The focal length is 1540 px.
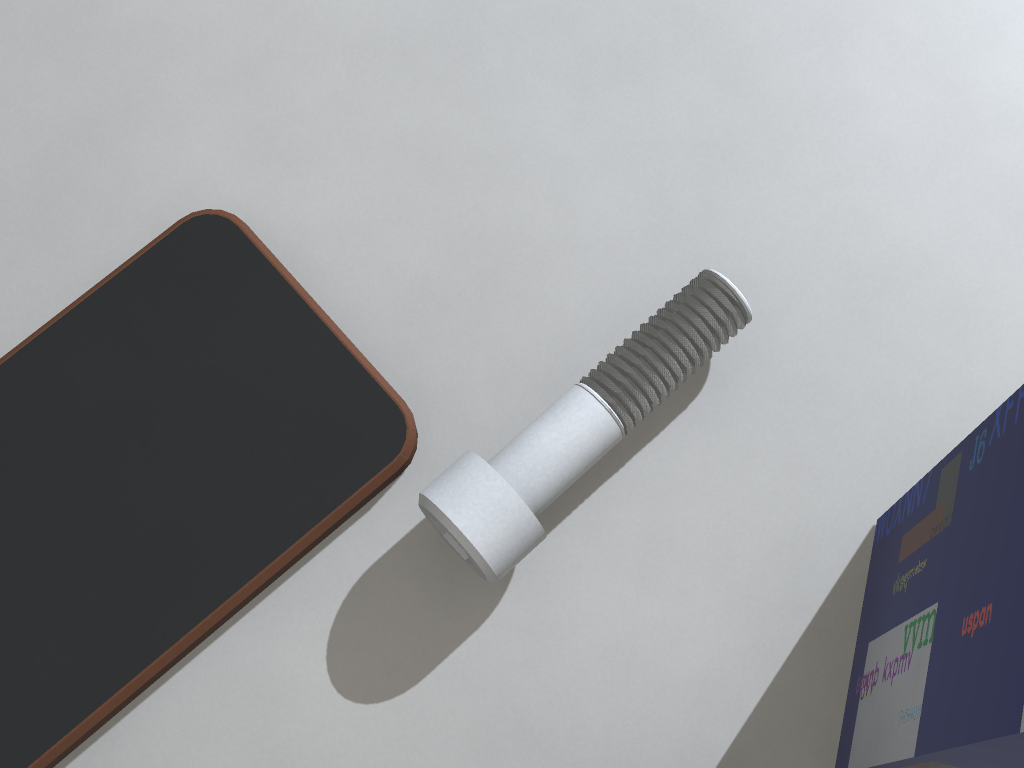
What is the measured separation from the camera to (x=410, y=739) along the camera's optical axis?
1.058ft

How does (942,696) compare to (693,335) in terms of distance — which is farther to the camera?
(693,335)

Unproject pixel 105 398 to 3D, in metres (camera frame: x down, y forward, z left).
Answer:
(0.003, 0.336, 0.089)

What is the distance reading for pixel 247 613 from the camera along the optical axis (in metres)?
0.330

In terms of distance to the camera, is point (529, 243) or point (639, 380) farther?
point (529, 243)

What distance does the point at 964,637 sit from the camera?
0.779 feet

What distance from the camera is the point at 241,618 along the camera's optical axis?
0.330 m

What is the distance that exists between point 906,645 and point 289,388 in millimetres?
141

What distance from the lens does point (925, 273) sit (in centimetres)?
35.2

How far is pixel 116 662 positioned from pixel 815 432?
15.8cm

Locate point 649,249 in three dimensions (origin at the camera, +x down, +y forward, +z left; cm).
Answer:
(-3.1, 35.4, -3.2)

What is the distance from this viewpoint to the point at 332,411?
0.335 metres

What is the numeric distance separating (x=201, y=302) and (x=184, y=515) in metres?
0.048

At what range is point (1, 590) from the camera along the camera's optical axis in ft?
1.063

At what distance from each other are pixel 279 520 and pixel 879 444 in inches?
5.21

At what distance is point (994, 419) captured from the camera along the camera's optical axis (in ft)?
0.818

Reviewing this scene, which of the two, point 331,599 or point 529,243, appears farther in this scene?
point 529,243

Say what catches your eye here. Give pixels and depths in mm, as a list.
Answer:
- bolt (577, 429): 321 mm
